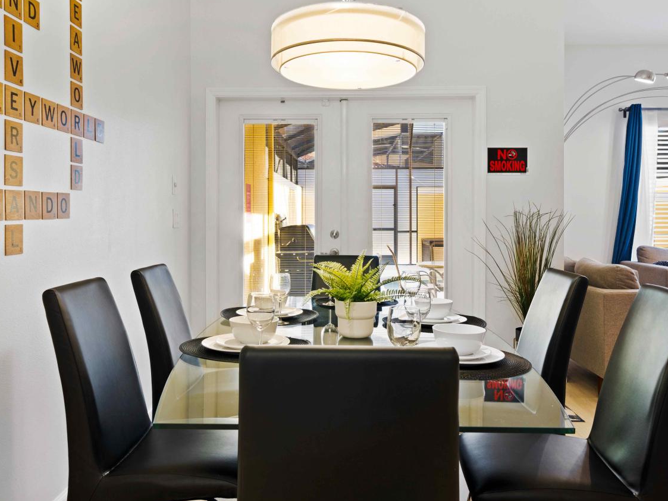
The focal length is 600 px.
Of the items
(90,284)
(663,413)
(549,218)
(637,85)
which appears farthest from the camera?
(637,85)

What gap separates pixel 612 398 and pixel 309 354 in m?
1.07

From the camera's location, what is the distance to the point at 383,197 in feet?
13.6

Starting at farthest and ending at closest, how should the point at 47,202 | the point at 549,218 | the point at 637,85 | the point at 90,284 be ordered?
the point at 637,85
the point at 549,218
the point at 47,202
the point at 90,284

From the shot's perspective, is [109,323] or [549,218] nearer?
[109,323]

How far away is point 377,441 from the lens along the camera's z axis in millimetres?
1064

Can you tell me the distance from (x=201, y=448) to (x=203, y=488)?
17 centimetres

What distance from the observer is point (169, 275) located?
8.01 feet

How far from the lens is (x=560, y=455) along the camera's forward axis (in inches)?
67.7

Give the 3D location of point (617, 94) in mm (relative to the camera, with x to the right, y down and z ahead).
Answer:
(2736, -1509, 5778)

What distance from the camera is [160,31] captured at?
11.0 ft

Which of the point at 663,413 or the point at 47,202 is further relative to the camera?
the point at 47,202

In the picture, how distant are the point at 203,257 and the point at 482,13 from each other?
245cm

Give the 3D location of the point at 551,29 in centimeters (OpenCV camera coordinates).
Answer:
(143, -145, 391)

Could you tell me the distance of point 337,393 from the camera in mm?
1040

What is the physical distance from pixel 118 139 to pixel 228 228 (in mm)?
1442

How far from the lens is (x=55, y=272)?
2188 mm

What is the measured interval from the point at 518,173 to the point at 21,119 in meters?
3.04

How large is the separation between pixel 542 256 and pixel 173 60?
259 cm

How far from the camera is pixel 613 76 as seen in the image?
5.75 meters

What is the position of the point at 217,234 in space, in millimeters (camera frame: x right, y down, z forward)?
(-786, -109, 4065)

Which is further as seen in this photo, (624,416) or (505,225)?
(505,225)

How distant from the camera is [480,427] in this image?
4.35 ft
